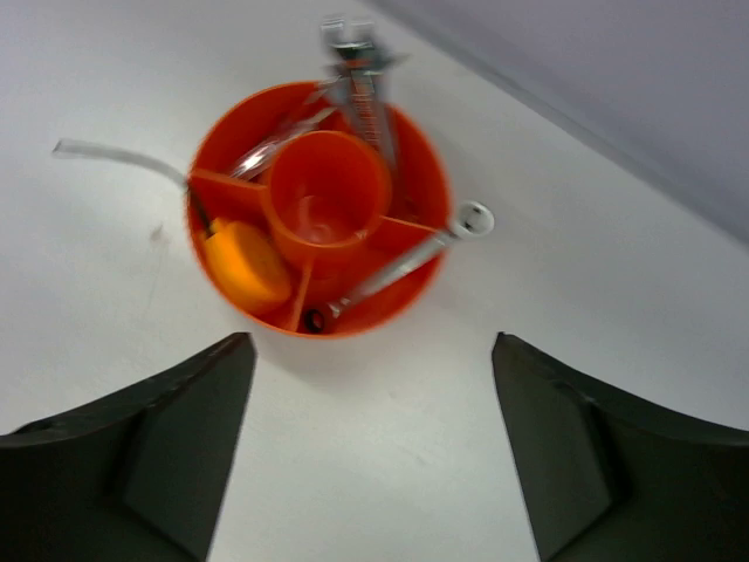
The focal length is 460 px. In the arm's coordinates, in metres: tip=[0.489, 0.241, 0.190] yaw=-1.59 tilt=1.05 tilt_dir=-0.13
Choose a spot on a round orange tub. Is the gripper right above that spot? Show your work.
Round orange tub: pixel (419, 210)
Spot straight below the gripper: (326, 355)
Gap right in the picture ≈ 0.054 m
Gap up in the picture ≈ 0.091 m
Picture right, in the arm's axes = (cos(yaw), sin(yaw)) = (cos(-1.59), sin(-1.59)) = (-0.019, -1.000)
Picture up, in the arm's axes = (-sin(yaw), cos(yaw)) = (1.000, -0.019)
Move = gap right * picture right + gap up * picture up = 0.054 * (-0.019, -1.000) + 0.091 * (1.000, -0.019) = (0.090, -0.056) m
Goal = tip + move = (0.489, 0.241) + (0.090, -0.056) = (0.579, 0.185) m
Distance to move = sqrt(0.090^2 + (-0.056)^2) = 0.106 m
Lined up (within 0.02 m)? 0.106 >= 0.02, so no
